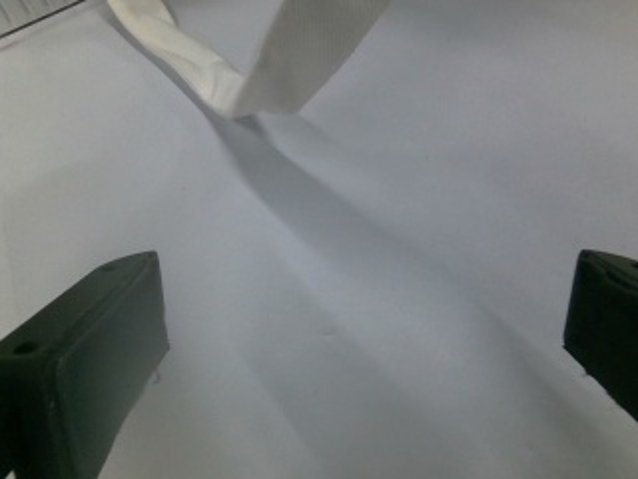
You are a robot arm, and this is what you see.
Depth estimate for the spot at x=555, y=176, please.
Roughly 0.141 meters
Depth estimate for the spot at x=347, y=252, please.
Roughly 0.137 meters
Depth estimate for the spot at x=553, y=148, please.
Roughly 0.146 meters
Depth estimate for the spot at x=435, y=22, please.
Roughly 0.188 meters
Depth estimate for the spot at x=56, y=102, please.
Roughly 0.191 meters
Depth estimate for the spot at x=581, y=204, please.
Roughly 0.134 meters
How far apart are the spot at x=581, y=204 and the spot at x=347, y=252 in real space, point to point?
Roughly 0.075 meters
